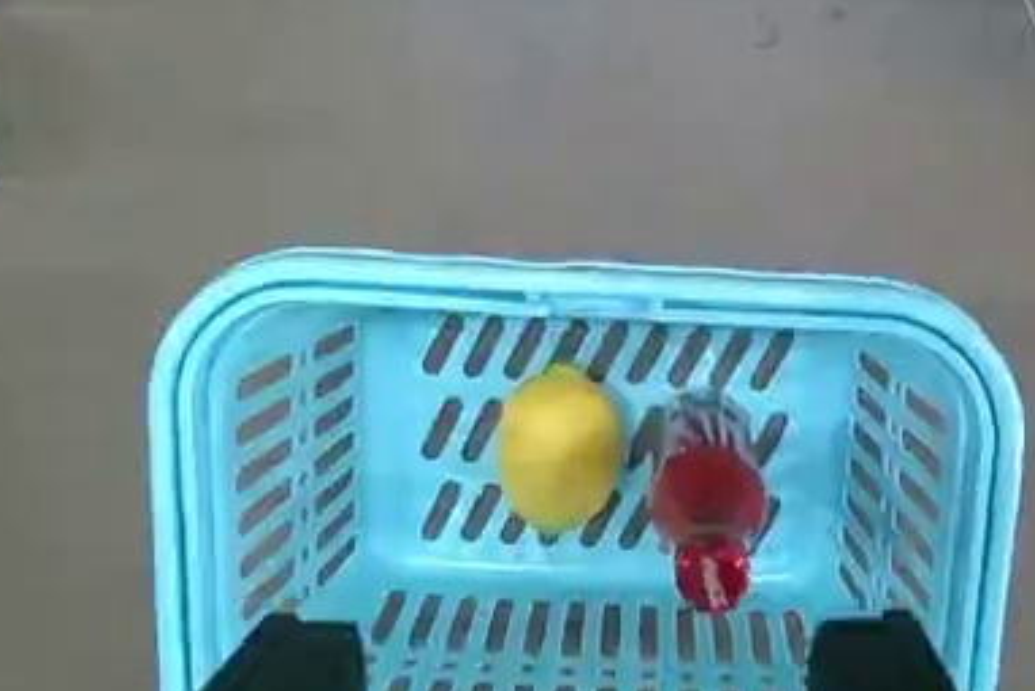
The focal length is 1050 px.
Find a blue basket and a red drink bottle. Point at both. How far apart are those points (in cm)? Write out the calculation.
Blue basket: at (220, 456), depth ≈ 39.9 cm
Red drink bottle: at (708, 494), depth ≈ 42.8 cm
Offset across the image ≈ 18.9 cm
Depth offset = 42.8 - 39.9 = 2.9 cm
Total distance = sqrt(offset across the image^2 + depth offset^2) = sqrt(18.9^2 + 2.9^2) = 19.1 cm
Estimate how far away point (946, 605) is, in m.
0.413
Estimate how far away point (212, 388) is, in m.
0.392
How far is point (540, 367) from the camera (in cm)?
55.8
